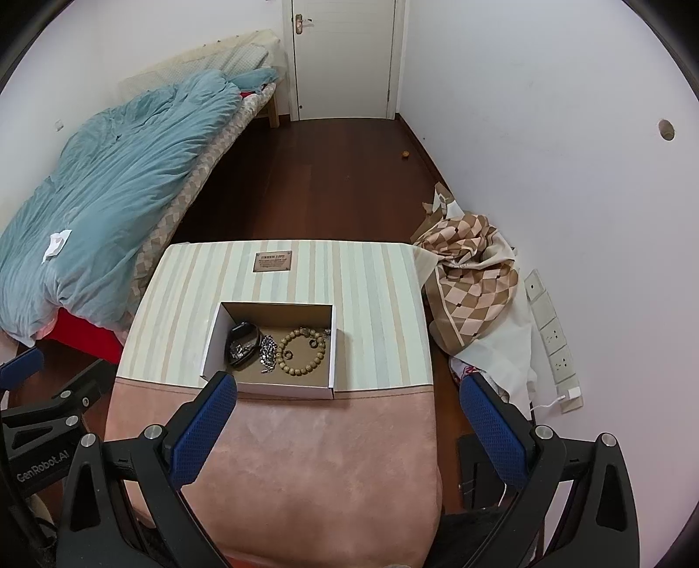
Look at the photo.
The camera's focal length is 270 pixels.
The distance between the lens and the white cardboard box at [210, 346] is 34.1 centimetres.
The spot at pixel [234, 119] and the checked cloth at [472, 279] sit about 126.4 centimetres from each other.
Looking at the checked cloth at [472, 279] and the brown label plate at [272, 261], the camera sits closer to the brown label plate.
The camera's distance to the black watch at [242, 343] comes out to 41.5 centimetres.
For the spot at pixel [524, 182] versus the spot at pixel [299, 313], closer to the camera is the spot at pixel [299, 313].
